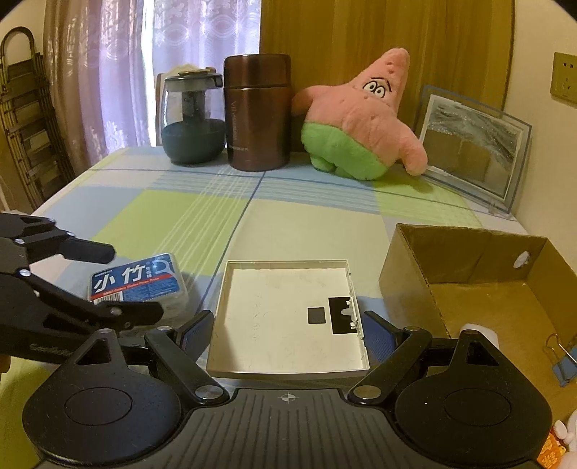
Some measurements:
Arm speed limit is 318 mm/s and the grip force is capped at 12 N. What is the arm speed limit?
The arm speed limit is 318 mm/s.
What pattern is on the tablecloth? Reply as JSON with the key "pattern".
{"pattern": "checked"}
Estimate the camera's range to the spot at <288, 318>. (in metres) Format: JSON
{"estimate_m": 0.146}
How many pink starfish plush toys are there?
Just one
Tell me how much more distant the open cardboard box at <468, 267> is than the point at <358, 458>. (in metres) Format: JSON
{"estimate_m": 0.177}
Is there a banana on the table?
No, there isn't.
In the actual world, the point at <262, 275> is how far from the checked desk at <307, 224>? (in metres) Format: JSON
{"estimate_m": 0.148}
